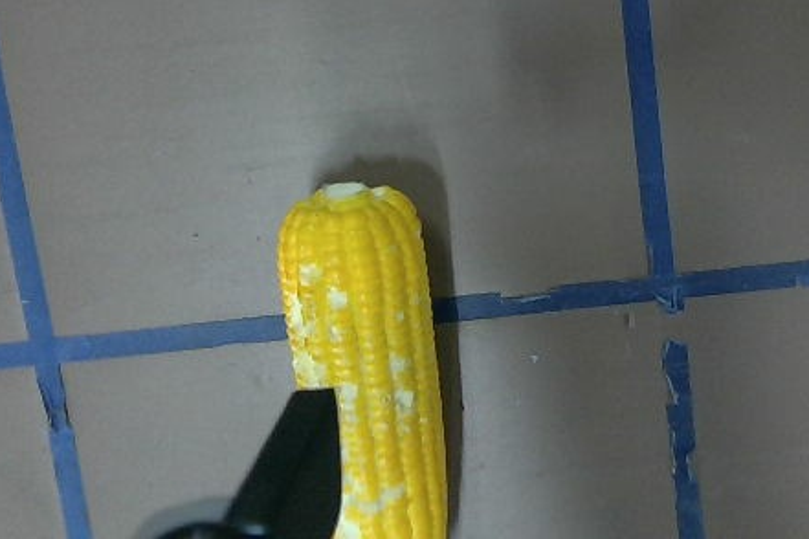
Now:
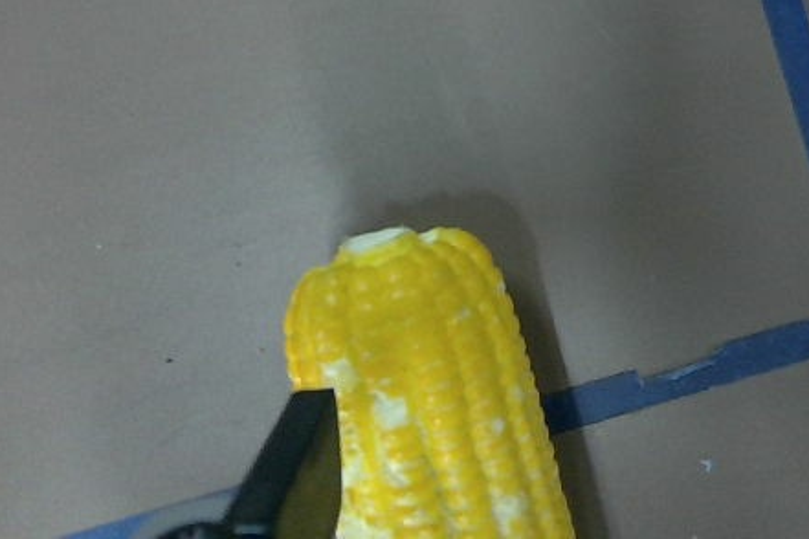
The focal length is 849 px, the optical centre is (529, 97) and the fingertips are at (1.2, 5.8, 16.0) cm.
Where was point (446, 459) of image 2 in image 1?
[366, 331]
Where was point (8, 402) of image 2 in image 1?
[84, 241]
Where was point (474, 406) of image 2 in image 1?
[388, 303]
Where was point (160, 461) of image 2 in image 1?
[182, 296]
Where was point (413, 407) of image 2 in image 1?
[351, 299]
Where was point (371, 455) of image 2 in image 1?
[322, 321]
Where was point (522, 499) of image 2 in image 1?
[407, 360]
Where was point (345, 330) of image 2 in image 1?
[317, 247]
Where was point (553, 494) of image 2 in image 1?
[428, 360]
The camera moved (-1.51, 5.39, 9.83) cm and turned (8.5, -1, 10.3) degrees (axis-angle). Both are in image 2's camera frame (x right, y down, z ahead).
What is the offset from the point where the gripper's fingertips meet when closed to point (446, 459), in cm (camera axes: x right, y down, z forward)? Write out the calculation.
Same point in image 1: (366, 331)
Lens distortion: small
Corrected for the turn = (366, 331) rotated by (-8.5, 1, -10.3) degrees = (431, 498)
Parallax in y = 498 − 459 = 39 px
Pixels from centre = 498 − 97 = 401 px
Depth = (focal length × move down − pixels from centre × move ahead) / parallax = (849 × 5.39 − 401 × 9.83) / 39 = (4576.11 − 3941.83) / 39 = 634.28 / 39 = 16.3 cm
Right of the camera = (x − centre x) × depth / focal length = (446 − 529) × 16.3 / 849 = -1.6 cm
Down from the camera = (y − centre y) × depth / focal length = (459 − 97) × 16.3 / 849 = 7.0 cm
From the fingertips = (right, down, depth) − fingertips = (-1.6, 7.0, 16.3) − (1.2, 5.8, 16.0) = (-2.8, 1.2, 0.3) cm
Between the fingers? maybe
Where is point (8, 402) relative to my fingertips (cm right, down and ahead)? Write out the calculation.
Same point in image 1: (84, 241)
Lens distortion: small
Corrected for the turn = (84, 241) rotated by (-8.5, 1, -10.3) degrees = (129, 453)
Parallax in x = 129 − 8 = 121 px
Pixels from centre = 129 − 529 = -400 px
Depth = (focal length × move right − pixels from centre × move ahead) / parallax = (849 × (-1.51) − (-400) × 9.83) / 121 = (-1281.99 − (-3932)) / 121 = 2650.01 / 121 = 21.9 cm
Right of the camera = (x − centre x) × depth / focal length = (8 − 529) × 21.9 / 849 = -13.4 cm
Down from the camera = (y − centre y) × depth / focal length = (402 − 97) × 21.9 / 849 = 7.9 cm
From the fingertips = (right, down, depth) − fingertips = (-13.4, 7.9, 21.9) − (1.2, 5.8, 16.0) = (-14.6, 2.1, 5.9) cm
Between the fingers? no
